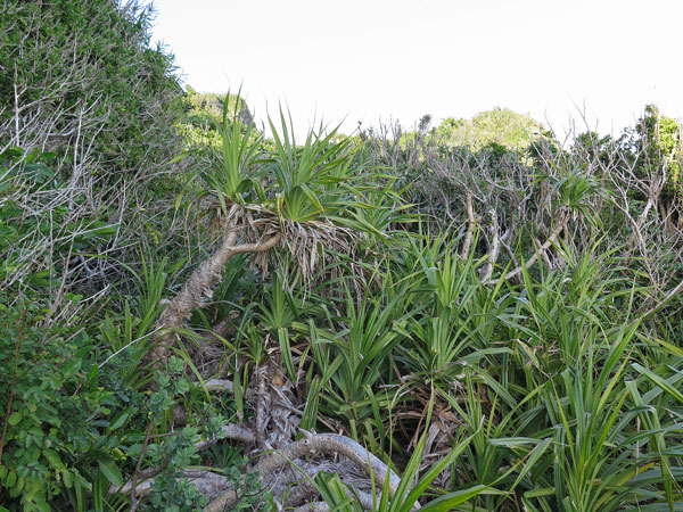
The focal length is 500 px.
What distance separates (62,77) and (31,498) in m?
2.76

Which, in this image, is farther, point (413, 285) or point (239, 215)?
point (413, 285)

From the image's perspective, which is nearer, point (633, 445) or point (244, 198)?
point (633, 445)

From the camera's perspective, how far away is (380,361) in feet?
9.54

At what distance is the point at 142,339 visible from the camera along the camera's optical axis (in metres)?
2.75

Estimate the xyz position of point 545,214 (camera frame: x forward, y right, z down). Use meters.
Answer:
(5.29, 2.16, -0.44)

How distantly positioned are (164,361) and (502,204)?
4289 mm

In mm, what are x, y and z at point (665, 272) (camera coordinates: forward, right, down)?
(4809, 3109, 158)

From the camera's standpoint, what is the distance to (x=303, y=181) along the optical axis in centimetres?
273

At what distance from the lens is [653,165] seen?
572 centimetres

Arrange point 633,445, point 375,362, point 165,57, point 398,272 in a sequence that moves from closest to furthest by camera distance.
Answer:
1. point 633,445
2. point 375,362
3. point 398,272
4. point 165,57

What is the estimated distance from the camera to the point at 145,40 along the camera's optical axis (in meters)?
4.47

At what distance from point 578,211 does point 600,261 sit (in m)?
1.10

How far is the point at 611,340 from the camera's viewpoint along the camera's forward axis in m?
3.18

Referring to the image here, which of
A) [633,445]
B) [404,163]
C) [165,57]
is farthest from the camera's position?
[404,163]

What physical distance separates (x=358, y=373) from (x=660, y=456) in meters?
1.47

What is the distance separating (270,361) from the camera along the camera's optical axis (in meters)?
3.02

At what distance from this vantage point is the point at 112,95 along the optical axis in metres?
3.77

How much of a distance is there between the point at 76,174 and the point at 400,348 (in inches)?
82.8

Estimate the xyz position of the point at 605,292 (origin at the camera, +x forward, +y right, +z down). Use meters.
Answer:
(4.54, 2.39, 0.33)

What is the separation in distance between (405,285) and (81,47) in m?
2.80

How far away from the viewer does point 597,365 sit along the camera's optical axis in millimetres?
3373

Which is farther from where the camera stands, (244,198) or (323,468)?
(244,198)
